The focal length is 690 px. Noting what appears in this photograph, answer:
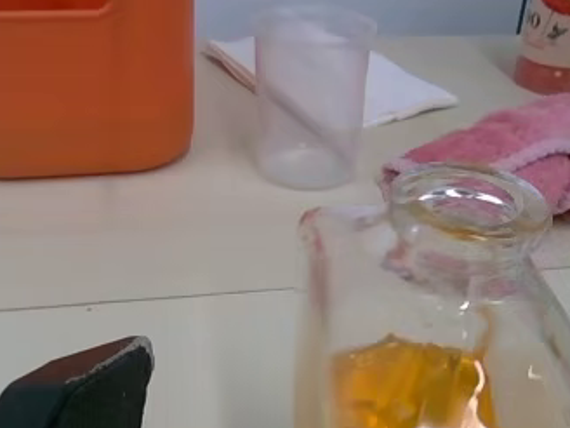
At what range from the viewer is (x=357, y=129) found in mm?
416

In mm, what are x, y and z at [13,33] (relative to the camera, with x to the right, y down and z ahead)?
(-137, -90, 364)

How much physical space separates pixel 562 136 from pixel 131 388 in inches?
13.94

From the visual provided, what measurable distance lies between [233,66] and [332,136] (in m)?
0.19

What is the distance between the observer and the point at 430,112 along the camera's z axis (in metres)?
0.53

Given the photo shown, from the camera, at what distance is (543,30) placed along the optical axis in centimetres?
54.9

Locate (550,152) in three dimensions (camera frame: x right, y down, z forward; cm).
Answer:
(14.8, -3.4, 38.4)

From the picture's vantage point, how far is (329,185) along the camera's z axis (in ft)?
1.36

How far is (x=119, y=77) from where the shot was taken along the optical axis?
0.39m

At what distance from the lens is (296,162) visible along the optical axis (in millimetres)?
408

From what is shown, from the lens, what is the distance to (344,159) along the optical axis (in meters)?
0.41

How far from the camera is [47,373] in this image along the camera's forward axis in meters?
0.08

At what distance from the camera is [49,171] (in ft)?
1.36

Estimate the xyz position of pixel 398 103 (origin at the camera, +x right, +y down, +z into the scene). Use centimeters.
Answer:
(8.5, -8.2, 52.6)
